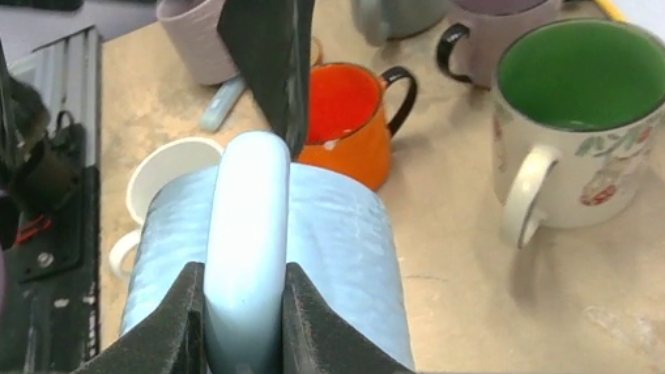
**After mirroring the image left-to-right, would the orange mug located at (349, 132) sit to the left or right of the white mug located at (184, 156)?**
Left

**Is the white mug located at (184, 156) most distant from the right or left edge of the photo?**
Right

**Which has fewer pixel columns between it and the image's left edge: the orange mug located at (349, 132) or the green-lined mug located at (588, 73)?**
The orange mug

**The green-lined mug located at (588, 73) would fall on which page of a book spread, right or left, if the image is printed as-is?**
Right

